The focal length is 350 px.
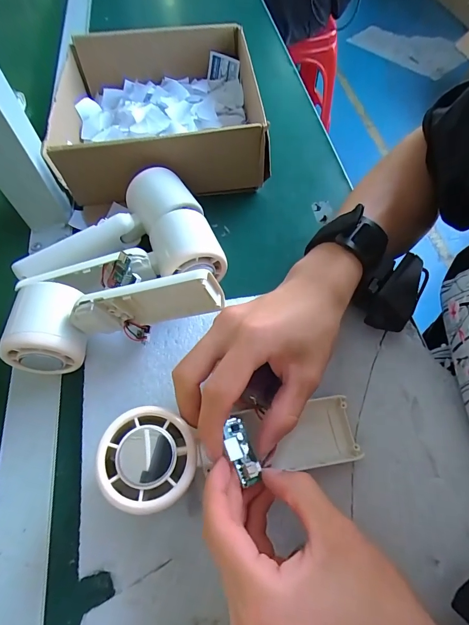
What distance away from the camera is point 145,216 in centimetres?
31.8

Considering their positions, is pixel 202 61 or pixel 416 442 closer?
pixel 416 442

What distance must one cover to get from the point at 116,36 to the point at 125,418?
446 mm

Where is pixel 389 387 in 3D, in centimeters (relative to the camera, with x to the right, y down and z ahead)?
(11.7, 5.7, 26.6)

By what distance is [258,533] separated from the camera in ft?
0.658

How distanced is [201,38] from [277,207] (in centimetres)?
24.1

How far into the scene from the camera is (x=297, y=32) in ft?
3.596

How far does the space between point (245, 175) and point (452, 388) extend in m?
0.268

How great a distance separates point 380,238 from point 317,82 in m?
1.485

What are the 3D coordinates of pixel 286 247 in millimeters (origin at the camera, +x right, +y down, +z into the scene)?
(52, -64, 349)

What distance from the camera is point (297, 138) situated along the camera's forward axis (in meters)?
0.420

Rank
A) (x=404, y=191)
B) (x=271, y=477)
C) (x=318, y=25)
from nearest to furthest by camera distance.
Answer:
(x=271, y=477), (x=404, y=191), (x=318, y=25)

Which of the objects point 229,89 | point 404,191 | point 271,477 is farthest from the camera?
point 229,89

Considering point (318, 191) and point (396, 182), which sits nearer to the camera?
point (396, 182)

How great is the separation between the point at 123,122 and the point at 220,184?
0.144 m

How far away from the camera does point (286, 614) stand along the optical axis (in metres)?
0.139

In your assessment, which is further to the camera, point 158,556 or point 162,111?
point 162,111

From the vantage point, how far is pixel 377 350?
28.4cm

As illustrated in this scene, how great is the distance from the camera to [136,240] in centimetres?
33.1

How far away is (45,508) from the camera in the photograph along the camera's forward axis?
0.242 meters

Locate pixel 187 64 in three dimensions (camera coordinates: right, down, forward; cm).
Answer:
(-6.2, -32.4, 45.9)

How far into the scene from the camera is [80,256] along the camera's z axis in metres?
0.306

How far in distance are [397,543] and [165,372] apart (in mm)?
192
